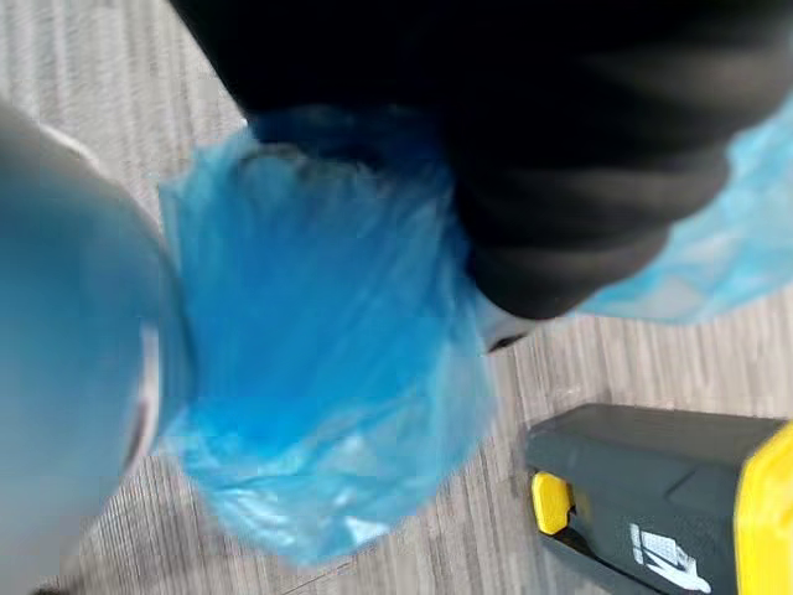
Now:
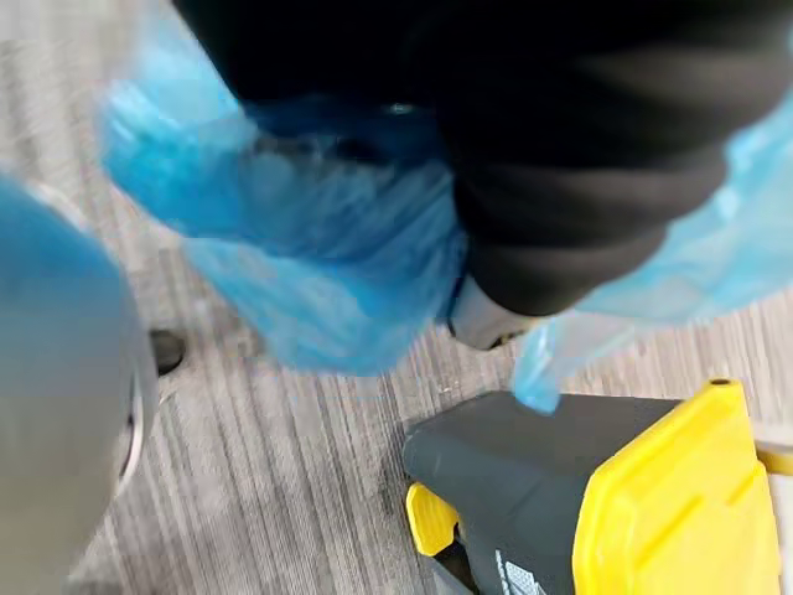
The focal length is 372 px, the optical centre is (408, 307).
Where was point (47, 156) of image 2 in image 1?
hidden
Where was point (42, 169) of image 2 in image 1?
hidden
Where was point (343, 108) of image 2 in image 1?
on the gripper
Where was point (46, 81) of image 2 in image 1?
hidden
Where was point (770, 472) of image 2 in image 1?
out of view
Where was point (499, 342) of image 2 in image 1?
on the gripper
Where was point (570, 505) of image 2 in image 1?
[731, 482]
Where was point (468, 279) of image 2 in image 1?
on the gripper
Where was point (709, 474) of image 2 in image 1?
out of view
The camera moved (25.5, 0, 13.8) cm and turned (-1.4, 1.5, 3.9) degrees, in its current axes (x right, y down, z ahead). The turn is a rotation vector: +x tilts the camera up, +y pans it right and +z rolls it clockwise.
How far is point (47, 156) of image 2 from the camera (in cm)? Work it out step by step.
Match in image 1: hidden, so can't triangulate
Estimated depth: about 45.9 cm
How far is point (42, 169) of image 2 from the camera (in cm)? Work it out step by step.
Match in image 1: hidden, so can't triangulate
Estimated depth: about 45.6 cm
